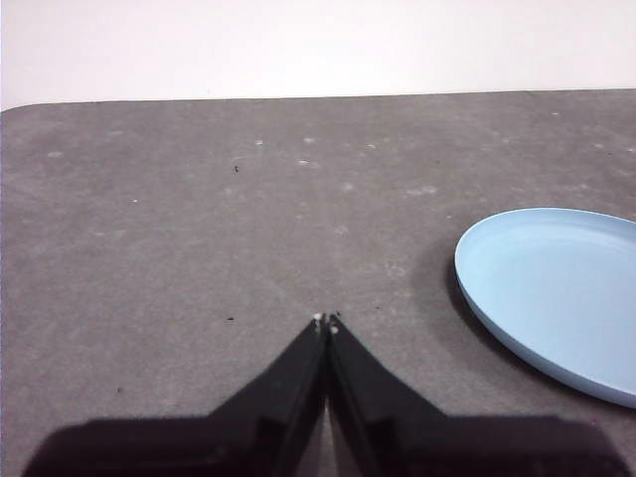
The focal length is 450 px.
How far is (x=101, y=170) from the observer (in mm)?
501

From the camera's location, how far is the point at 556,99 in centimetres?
78.2

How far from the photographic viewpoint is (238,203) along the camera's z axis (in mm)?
445

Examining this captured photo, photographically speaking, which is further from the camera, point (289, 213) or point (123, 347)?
point (289, 213)

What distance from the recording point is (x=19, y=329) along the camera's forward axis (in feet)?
0.96

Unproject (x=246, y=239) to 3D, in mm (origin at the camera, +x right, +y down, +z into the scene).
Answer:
(-68, 0, 389)

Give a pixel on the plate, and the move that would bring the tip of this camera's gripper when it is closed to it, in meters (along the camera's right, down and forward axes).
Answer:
(556, 292), offset (0.169, 0.012, 0.198)

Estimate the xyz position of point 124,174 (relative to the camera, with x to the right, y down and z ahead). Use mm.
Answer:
(-219, -71, 495)

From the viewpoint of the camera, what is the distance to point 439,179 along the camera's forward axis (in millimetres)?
503

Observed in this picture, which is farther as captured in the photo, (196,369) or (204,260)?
(204,260)

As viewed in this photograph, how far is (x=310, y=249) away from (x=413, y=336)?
0.396ft

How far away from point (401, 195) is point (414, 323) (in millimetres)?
193

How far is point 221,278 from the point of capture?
342mm

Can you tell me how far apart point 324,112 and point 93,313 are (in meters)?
0.49

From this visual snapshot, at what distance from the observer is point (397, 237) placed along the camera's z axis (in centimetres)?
40.1

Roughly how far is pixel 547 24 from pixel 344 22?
349 mm

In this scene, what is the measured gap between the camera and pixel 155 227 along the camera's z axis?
0.40m

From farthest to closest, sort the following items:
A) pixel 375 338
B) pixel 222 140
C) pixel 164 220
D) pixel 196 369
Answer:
pixel 222 140 > pixel 164 220 > pixel 375 338 > pixel 196 369
